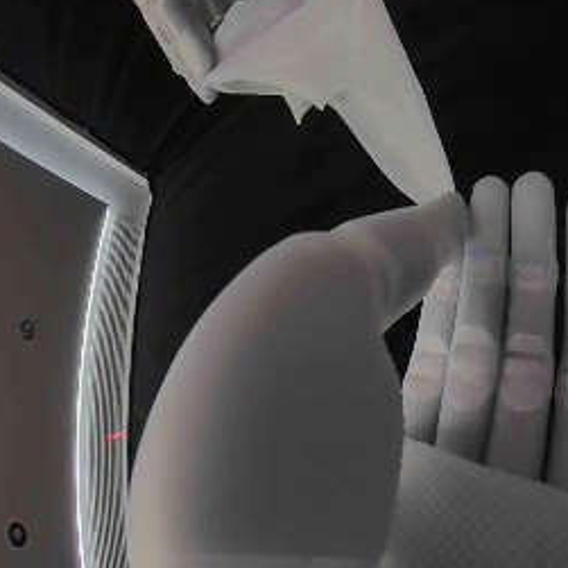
Prompt: Can you tell how much farther the camera is from the surface at (114, 354) than from the surface at (489, 28), in inches? Use a full sentence.
Response: The difference in camera distance, the surface at (114, 354) minus the surface at (489, 28), is 32.5 inches.

Prompt: Could you estimate how far the surface at (480, 35) is from the camera, in inches? Use a full sentence.
Response: The z-distance from the camera to the surface at (480, 35) is 19.8 inches.

Prompt: Pick the farther one: the surface at (207, 295) or the surface at (553, 145). Use a full sentence.
Response: Of the surface at (207, 295) and the surface at (553, 145), the one with the larger depth is the surface at (207, 295).

Prompt: how far away is the surface at (553, 145) from the surface at (114, 354)
I need it in inches. Use a full sentence.
Response: The 3D distance between the surface at (114, 354) and the surface at (553, 145) comes to 63.3 inches.

Prompt: the surface at (503, 141) or the surface at (102, 403) nearer to camera
Use a full sentence.
Response: Between the surface at (503, 141) and the surface at (102, 403), the one more in the foreground is the surface at (503, 141).

Prompt: Now find how far the surface at (503, 141) is from the surface at (102, 403). I need it in inches. Use a full sentence.
Response: As the crow flies, the surface at (102, 403) to the surface at (503, 141) is 60.9 inches.

